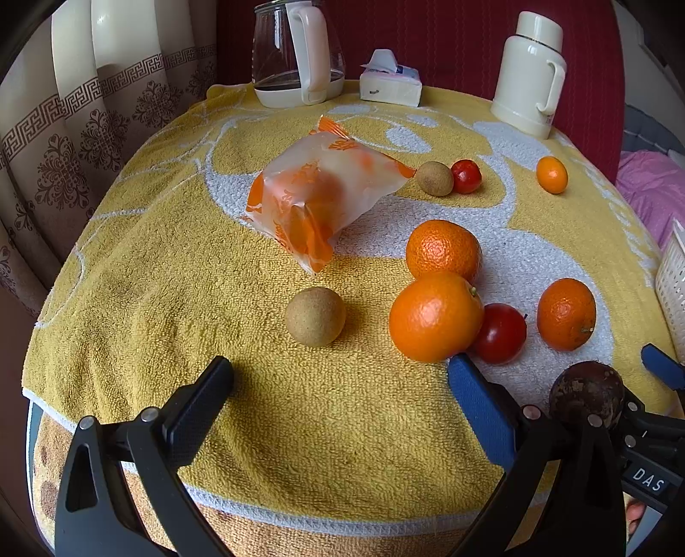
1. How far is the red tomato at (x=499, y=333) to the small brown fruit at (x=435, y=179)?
125 millimetres
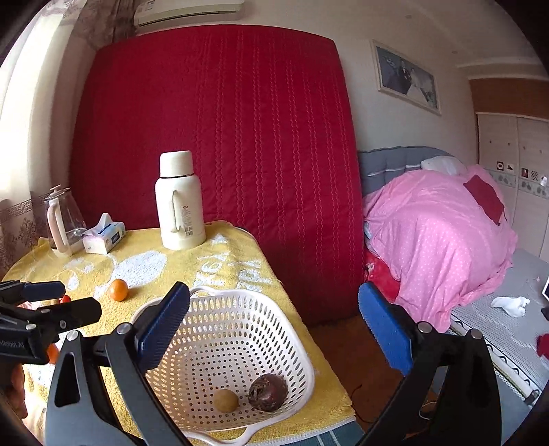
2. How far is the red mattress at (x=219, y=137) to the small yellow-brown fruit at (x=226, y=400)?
1081 millimetres
